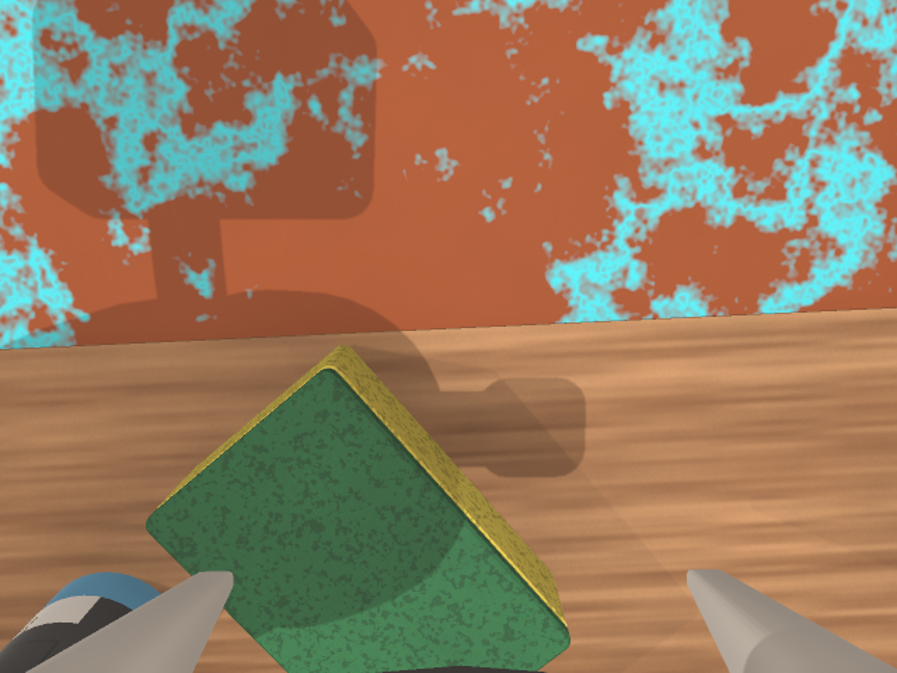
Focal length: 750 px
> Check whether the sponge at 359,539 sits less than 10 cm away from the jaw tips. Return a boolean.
true
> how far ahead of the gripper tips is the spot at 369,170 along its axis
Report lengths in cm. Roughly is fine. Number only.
11
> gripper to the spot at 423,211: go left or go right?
left
